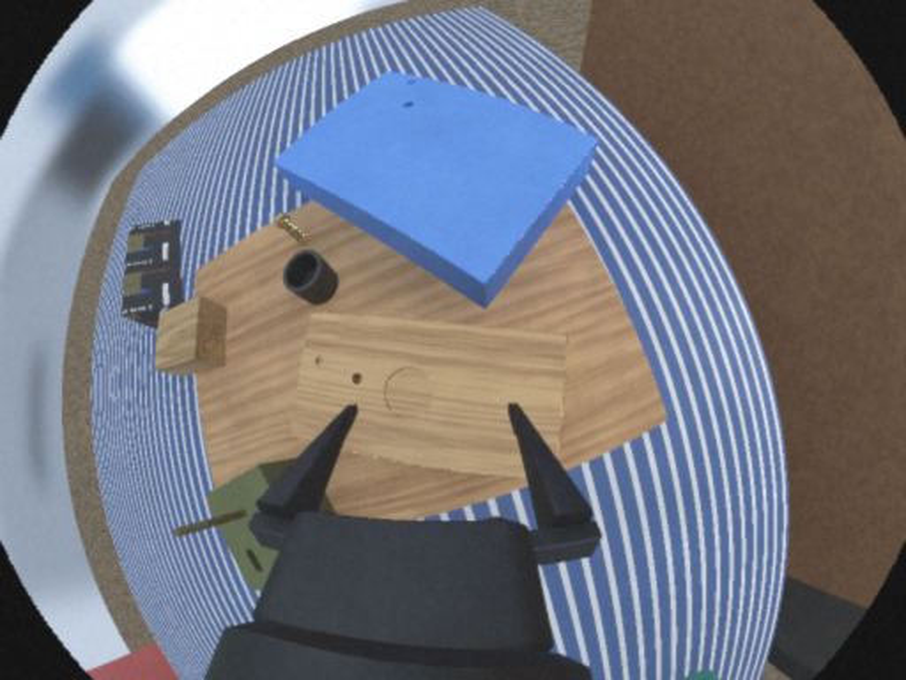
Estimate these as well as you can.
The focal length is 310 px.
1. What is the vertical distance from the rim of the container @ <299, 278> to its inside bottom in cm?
2
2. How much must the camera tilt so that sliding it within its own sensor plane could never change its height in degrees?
15
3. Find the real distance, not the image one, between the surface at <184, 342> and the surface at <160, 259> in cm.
16
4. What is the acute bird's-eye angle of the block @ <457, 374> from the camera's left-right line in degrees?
7
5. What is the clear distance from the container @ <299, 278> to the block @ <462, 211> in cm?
4
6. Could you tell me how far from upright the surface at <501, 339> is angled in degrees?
90
